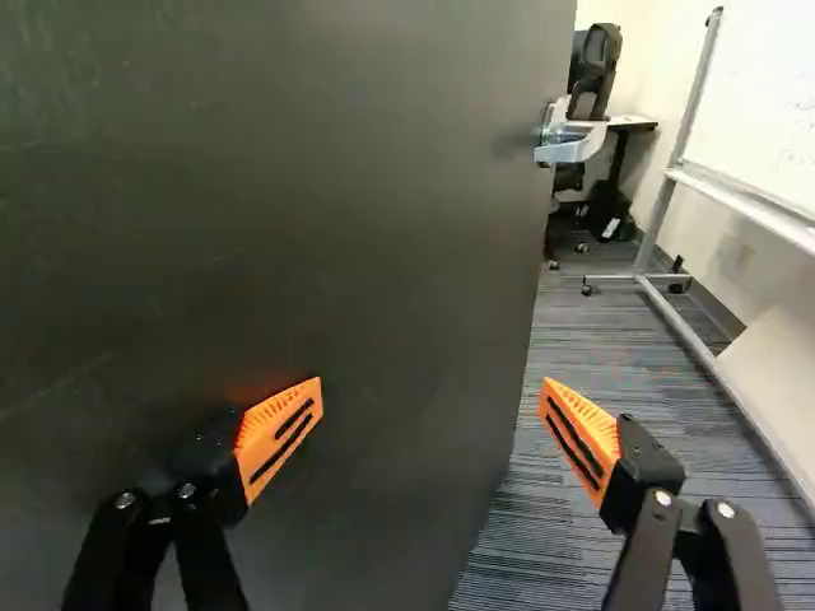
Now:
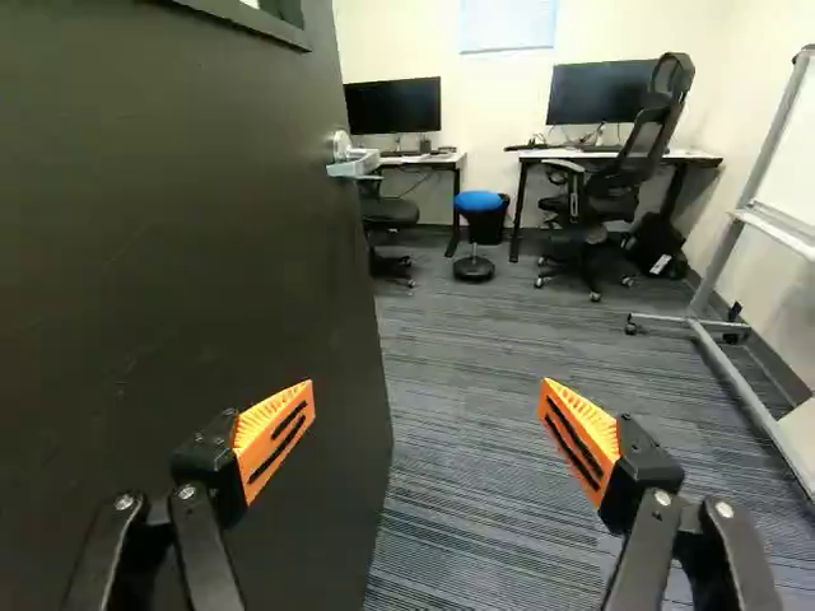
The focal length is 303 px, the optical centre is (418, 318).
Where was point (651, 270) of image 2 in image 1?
[603, 234]
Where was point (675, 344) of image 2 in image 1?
[626, 299]
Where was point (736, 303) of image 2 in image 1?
[678, 256]
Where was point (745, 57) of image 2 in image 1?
[671, 22]
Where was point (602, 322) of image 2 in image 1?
[561, 287]
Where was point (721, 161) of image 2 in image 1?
[656, 124]
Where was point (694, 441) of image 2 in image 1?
[646, 382]
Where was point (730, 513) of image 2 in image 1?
on the gripper
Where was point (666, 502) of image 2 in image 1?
on the gripper
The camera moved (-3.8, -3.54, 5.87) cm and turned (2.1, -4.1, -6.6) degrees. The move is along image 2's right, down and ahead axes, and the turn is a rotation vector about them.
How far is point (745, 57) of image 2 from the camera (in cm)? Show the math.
Same point in image 1: (671, 22)
Lens distortion: too large to triangulate
Depth by eye ≈ 166.2 cm
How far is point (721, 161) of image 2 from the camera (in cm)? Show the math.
Same point in image 1: (656, 124)
Lens distortion: too large to triangulate
Depth by eye ≈ 181.7 cm
